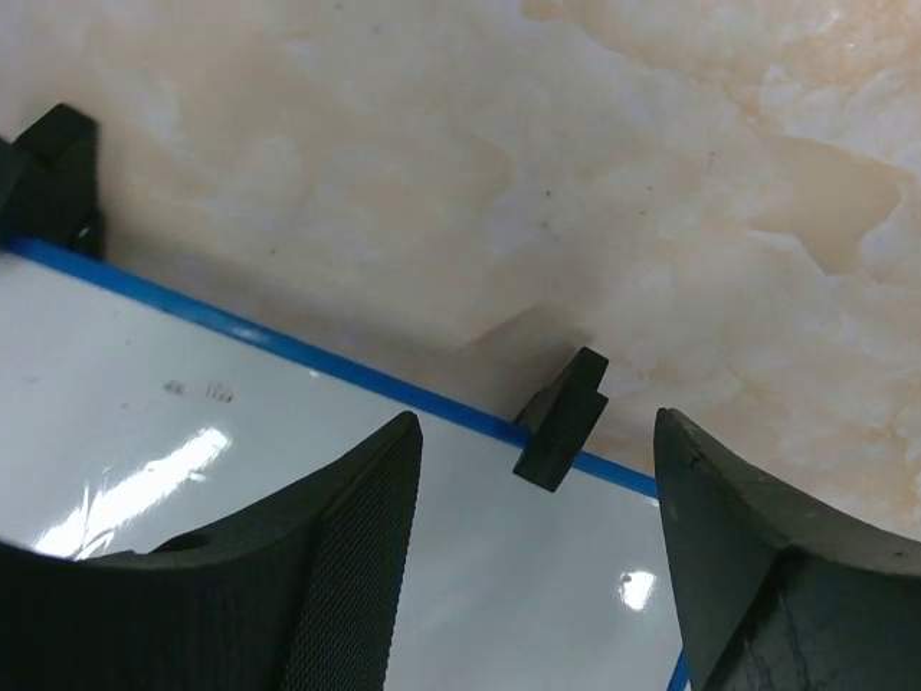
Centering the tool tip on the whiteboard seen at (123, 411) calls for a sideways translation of 107 millimetres to the left.
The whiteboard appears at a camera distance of 158 millimetres.
